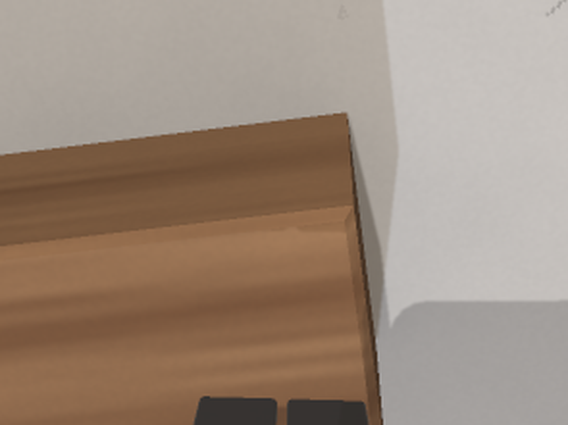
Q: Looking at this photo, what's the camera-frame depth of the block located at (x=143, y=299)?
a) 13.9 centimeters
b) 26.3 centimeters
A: a) 13.9 centimeters
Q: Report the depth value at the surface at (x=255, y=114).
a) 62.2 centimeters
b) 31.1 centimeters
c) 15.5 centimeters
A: c) 15.5 centimeters
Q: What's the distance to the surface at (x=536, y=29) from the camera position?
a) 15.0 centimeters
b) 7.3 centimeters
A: a) 15.0 centimeters
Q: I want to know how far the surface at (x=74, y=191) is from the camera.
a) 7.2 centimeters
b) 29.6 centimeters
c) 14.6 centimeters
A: c) 14.6 centimeters
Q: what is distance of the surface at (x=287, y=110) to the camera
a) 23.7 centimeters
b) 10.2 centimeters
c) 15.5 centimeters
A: c) 15.5 centimeters
